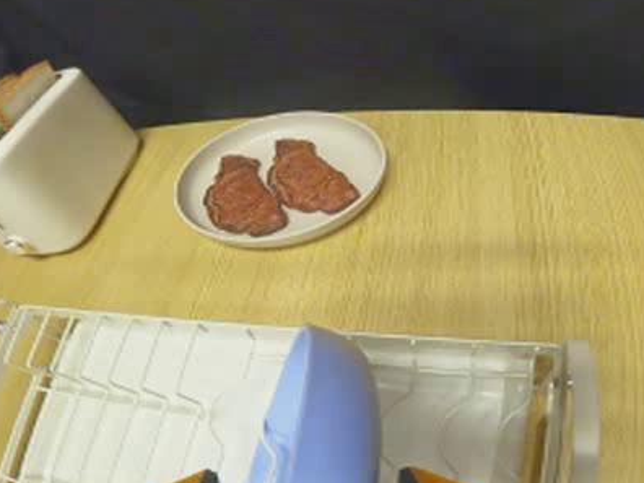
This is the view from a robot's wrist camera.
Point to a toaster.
<38, 161>

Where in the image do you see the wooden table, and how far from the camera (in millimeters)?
<618, 226>, 380mm

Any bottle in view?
No.

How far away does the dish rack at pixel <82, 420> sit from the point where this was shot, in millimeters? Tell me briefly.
About 372mm.

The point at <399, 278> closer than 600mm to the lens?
Yes.

